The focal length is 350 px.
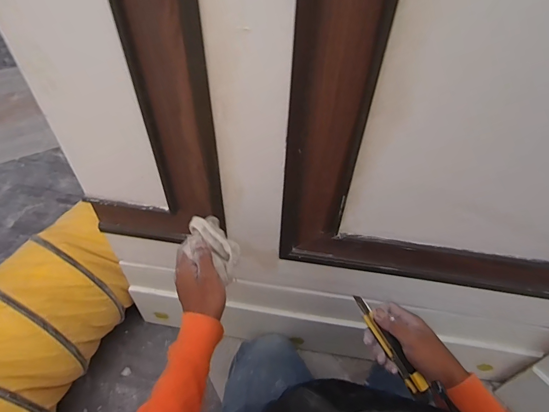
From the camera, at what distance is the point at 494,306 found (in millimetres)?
753

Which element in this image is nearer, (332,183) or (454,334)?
(332,183)

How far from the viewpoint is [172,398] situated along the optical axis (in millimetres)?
403

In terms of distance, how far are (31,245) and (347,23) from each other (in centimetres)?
85.6

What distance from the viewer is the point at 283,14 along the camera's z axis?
1.182ft

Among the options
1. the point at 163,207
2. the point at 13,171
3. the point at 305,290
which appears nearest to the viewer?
the point at 163,207

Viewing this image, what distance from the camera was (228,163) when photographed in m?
0.529

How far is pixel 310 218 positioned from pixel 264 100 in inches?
9.05

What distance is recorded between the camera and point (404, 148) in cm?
47.5

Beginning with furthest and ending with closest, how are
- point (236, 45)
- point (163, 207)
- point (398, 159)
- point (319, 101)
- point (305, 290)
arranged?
point (305, 290) → point (163, 207) → point (398, 159) → point (319, 101) → point (236, 45)

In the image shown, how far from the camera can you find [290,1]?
35.1 centimetres

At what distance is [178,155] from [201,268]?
0.183 metres

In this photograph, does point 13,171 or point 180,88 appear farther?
point 13,171

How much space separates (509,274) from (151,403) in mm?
599

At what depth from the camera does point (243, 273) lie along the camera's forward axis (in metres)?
0.764

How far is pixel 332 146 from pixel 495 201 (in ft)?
0.863

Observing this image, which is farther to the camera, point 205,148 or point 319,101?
point 205,148

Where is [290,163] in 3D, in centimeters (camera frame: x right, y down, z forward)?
(2.4, -6.1, 50.4)

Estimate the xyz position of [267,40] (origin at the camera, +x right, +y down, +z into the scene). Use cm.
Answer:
(-0.7, -18.2, 38.2)

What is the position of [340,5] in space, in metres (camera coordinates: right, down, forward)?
(0.067, -0.203, 0.352)

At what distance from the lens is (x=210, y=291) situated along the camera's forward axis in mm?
462

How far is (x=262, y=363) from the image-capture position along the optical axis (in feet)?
2.401

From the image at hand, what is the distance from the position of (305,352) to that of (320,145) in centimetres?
68.3
